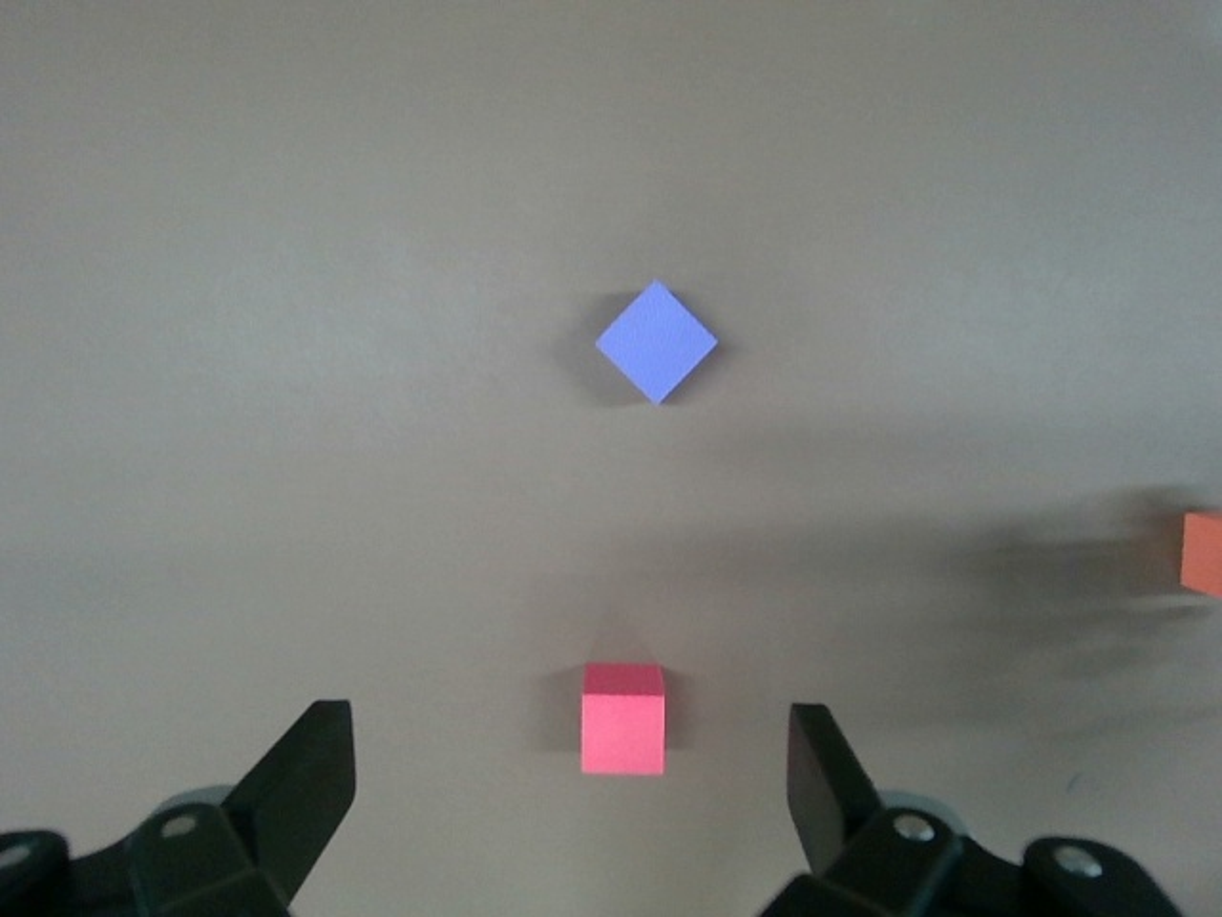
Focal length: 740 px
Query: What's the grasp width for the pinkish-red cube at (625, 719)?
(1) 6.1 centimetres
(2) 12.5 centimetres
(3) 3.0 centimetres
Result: (1) 6.1 centimetres
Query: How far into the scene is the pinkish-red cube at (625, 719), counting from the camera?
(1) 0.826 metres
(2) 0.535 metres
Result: (2) 0.535 metres
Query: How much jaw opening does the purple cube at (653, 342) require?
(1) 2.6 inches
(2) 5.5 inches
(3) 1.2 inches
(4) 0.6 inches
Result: (1) 2.6 inches
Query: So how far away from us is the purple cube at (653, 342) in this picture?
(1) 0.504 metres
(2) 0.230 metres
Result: (1) 0.504 metres
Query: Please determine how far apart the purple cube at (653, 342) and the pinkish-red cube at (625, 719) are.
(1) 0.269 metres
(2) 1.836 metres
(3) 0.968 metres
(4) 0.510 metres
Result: (1) 0.269 metres
